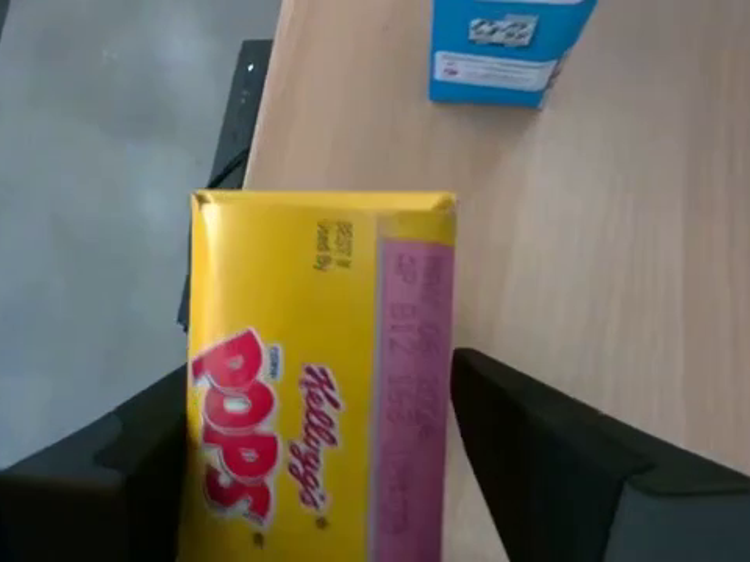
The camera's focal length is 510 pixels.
Check whether the yellow box at pixel 322,375 sits less than 7.3 centimetres away from the jaw tips. Reply YES or NO.
YES
